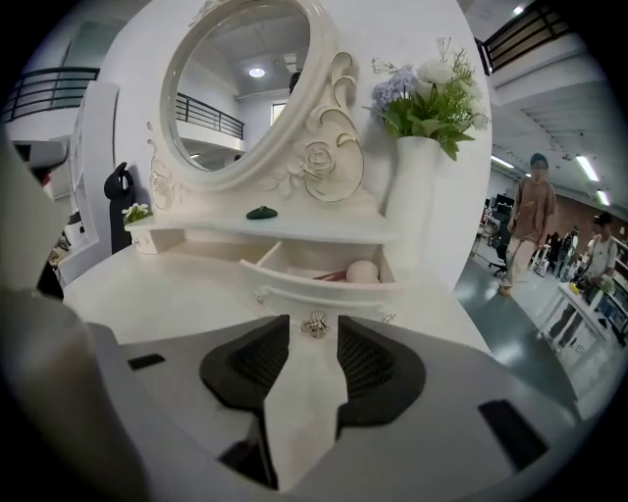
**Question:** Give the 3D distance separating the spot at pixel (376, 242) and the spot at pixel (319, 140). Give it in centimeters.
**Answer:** Around 21.8 cm.

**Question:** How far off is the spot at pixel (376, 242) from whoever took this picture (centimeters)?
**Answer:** About 17.5 cm.

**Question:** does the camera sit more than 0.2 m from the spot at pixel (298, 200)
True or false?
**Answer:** True.

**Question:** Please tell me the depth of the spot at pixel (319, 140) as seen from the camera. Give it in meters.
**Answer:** Somewhere near 0.244 m.

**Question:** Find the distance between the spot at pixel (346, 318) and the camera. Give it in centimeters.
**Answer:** 9.5 cm or so.

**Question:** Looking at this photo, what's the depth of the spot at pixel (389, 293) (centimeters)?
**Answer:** Depth: 10.9 cm.

